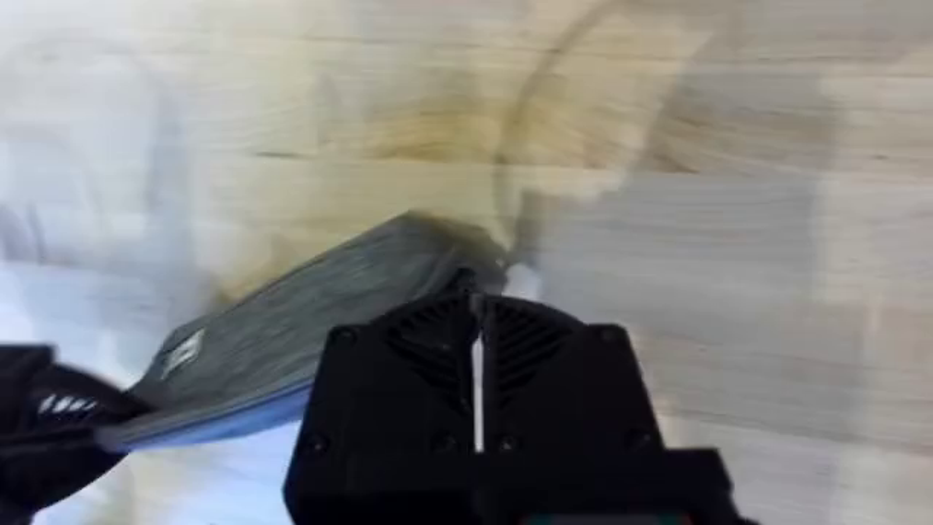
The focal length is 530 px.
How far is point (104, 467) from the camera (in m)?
0.299
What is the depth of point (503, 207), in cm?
29.5
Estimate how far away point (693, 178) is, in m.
0.265
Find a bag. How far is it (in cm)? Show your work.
Pixel: (293, 336)
Edges: (104, 443), (493, 241)
Span in the image = sqrt((493 - 104)^2 + (443 - 241)^2) = 438 px
Actual span: about 23.8 cm
Depth = focal length * actual span / span in the image = 530 * 23.8 / 438 = 28.8 cm
